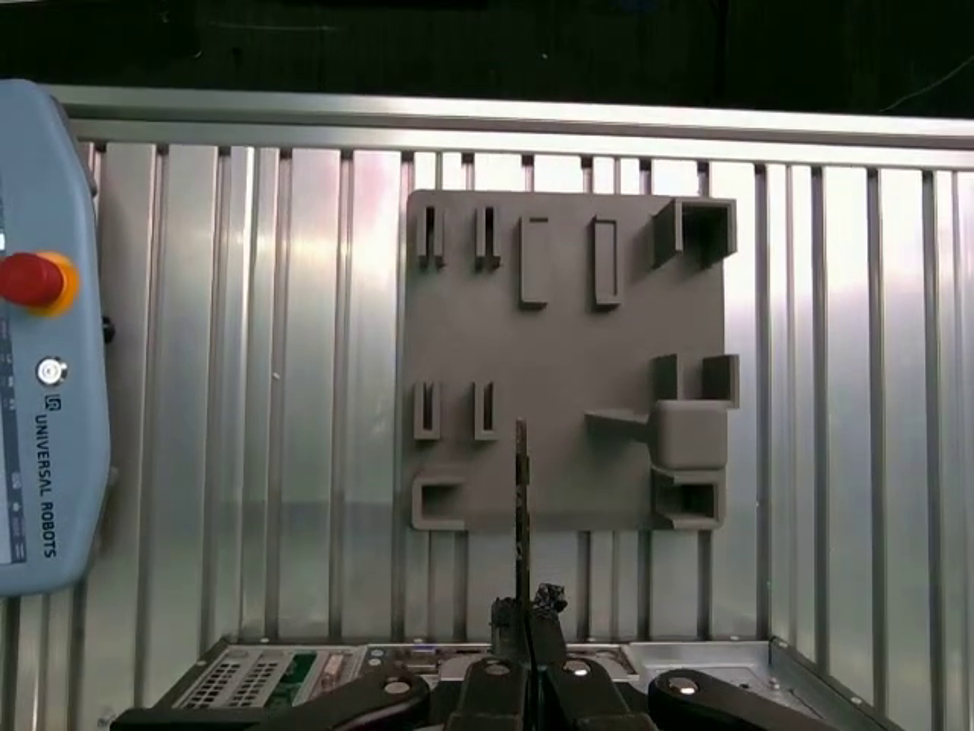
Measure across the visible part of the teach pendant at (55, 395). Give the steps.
True size ~ 28.0 cm
Endpoints: (55, 101), (55, 590)
Apparent size = 590 - 101 = 489 px
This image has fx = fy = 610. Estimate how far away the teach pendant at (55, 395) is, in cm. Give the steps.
Distance = focal length * true size / apparent size = 610 * 28.0 / 489 = 34.9 cm
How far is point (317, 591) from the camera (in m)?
0.378
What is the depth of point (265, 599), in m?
0.376
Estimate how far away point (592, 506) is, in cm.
38.4
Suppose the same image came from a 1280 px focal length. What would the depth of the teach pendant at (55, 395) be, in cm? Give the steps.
Distance = focal length * true size / apparent size = 1280 * 28.0 / 489 = 73.3 cm
